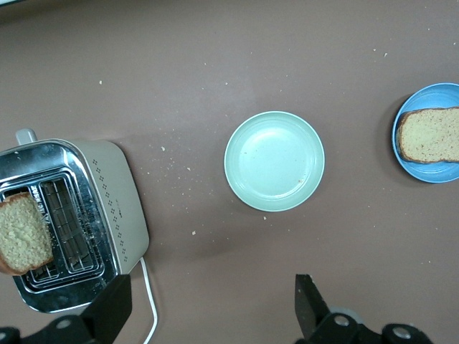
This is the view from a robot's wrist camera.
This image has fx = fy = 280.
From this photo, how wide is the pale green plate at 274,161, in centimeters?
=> 20 cm
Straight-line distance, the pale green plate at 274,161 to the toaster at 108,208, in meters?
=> 0.32 m
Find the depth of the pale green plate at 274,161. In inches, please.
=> 22 in
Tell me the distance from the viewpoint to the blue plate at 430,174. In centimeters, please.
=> 56 cm
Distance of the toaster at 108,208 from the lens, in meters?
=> 0.41 m
